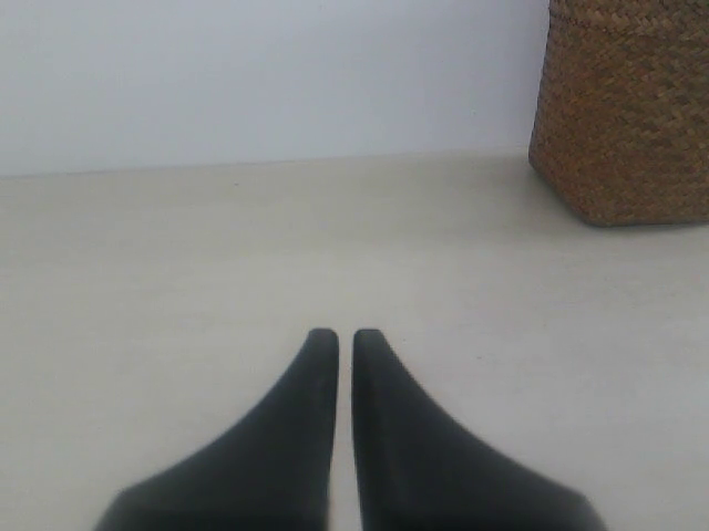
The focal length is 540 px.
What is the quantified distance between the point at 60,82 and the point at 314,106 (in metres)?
0.284

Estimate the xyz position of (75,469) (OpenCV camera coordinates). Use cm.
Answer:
(-15.6, 12.9, 31.1)

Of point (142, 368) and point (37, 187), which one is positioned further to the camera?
point (37, 187)

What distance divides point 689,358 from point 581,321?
71 mm

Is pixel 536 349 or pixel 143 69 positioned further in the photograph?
pixel 143 69

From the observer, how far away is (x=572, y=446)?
1.031 ft

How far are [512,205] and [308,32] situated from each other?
0.291 metres

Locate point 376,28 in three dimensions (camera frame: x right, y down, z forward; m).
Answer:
(0.026, -0.236, 0.608)

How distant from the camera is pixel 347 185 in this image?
2.013 ft

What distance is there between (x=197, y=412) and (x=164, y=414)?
2.1cm

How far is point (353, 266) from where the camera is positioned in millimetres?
474

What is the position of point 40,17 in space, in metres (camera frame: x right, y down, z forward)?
(-0.329, -0.236, 0.580)

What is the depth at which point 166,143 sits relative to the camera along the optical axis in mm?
664

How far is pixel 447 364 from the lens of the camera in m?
0.371

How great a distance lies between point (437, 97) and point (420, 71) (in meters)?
0.039

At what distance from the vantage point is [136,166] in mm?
677

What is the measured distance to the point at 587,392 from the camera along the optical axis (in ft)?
1.141

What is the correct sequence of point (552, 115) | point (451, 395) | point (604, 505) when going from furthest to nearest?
point (552, 115) → point (451, 395) → point (604, 505)

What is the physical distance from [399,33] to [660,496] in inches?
19.72

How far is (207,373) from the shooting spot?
37.1 cm

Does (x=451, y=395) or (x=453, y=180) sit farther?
(x=453, y=180)

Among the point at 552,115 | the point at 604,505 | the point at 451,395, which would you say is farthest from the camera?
the point at 552,115

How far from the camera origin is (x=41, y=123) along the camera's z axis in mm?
640
